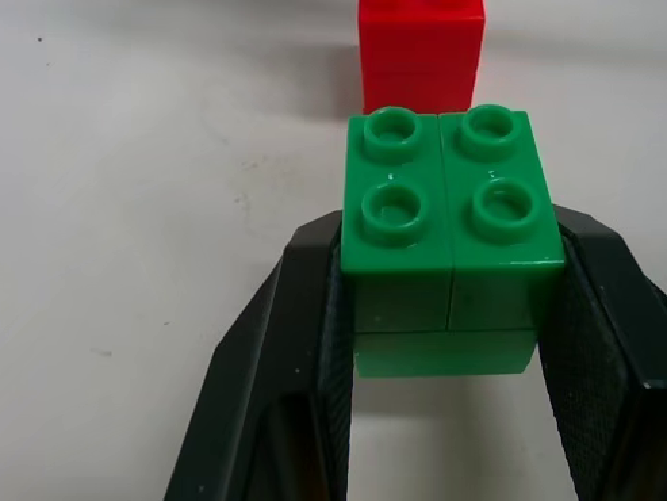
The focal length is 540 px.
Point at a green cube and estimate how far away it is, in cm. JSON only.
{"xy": [395, 255], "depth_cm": 7.6}
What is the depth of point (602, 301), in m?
0.066
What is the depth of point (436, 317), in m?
0.085
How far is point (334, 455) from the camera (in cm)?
6.5
